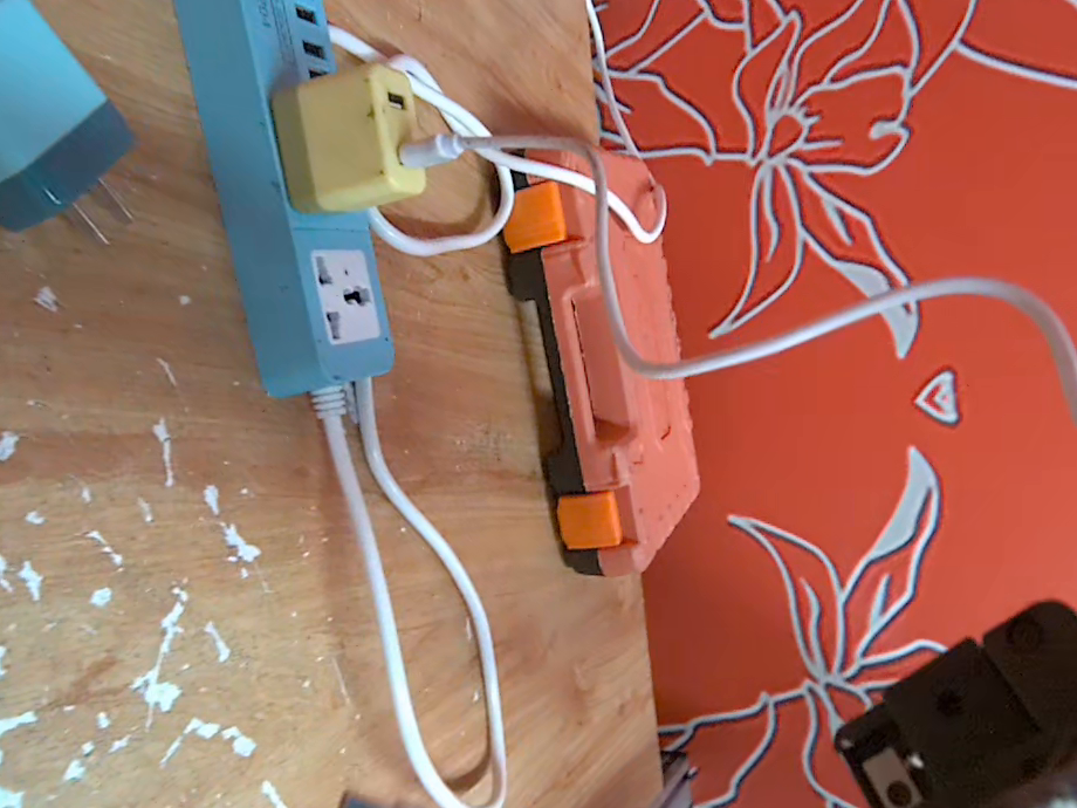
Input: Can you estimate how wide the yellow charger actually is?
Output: About 5.0 centimetres.
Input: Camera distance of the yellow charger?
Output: About 27.0 centimetres.
